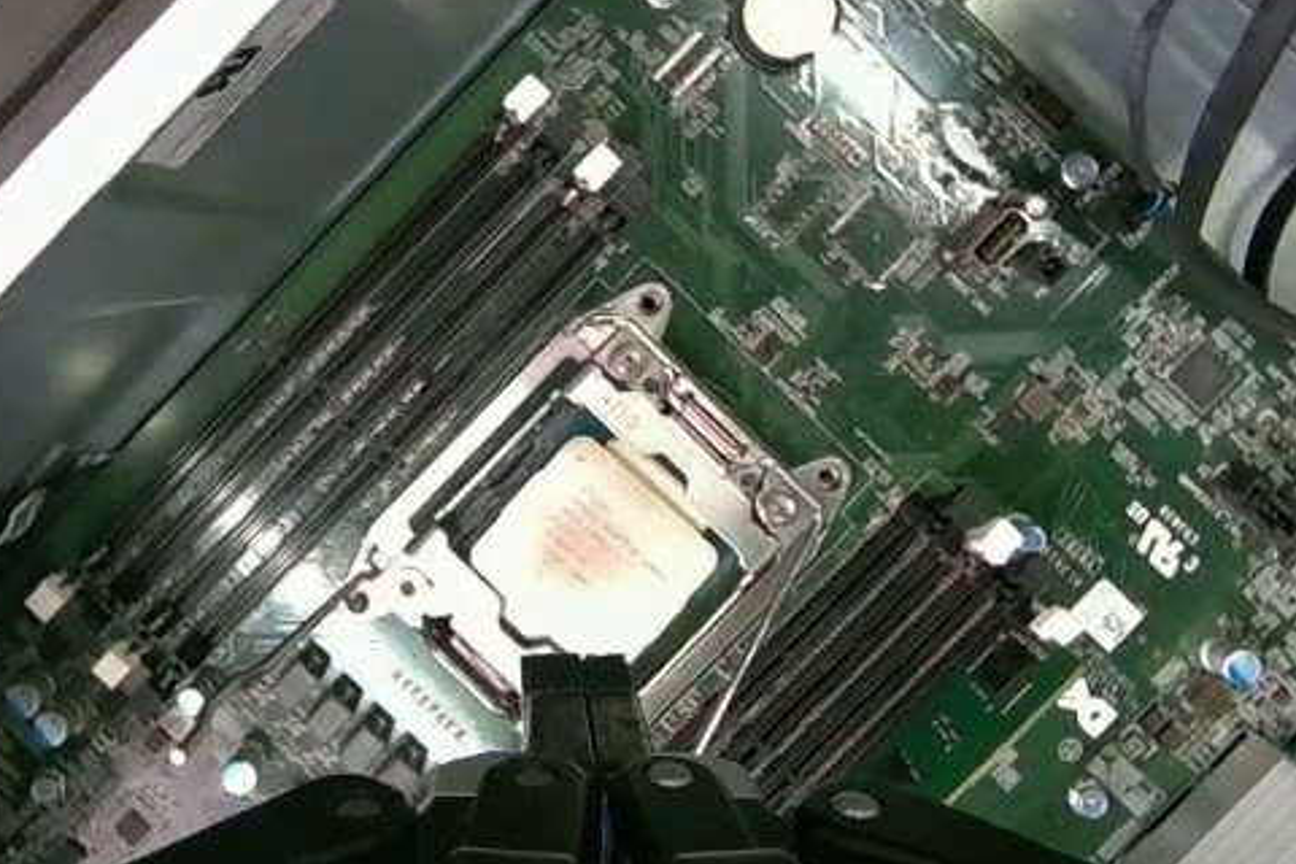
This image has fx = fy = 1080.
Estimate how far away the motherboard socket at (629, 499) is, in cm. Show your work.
Physical size ≈ 8.2 cm
Opposite edges: (460, 673), (723, 405)
Apparent size = √((723 - 460)² + (673 - 405)²) = 375 px
Distance from the camera = focal length · physical size / apparent size = 1080 · 8.2 / 375 = 23.6 cm
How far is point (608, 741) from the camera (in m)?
0.124
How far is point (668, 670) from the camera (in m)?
0.239
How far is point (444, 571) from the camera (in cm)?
23.3
